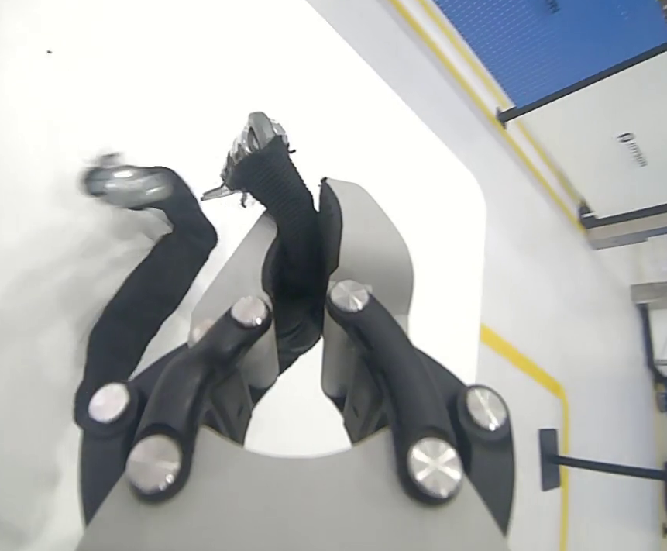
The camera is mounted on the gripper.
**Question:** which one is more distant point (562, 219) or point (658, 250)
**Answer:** point (658, 250)

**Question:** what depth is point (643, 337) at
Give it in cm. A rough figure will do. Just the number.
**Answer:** 359

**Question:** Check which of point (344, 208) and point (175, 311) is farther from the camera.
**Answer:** point (175, 311)

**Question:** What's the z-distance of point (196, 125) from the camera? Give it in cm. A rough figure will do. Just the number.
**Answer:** 27

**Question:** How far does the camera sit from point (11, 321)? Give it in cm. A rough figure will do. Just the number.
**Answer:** 19

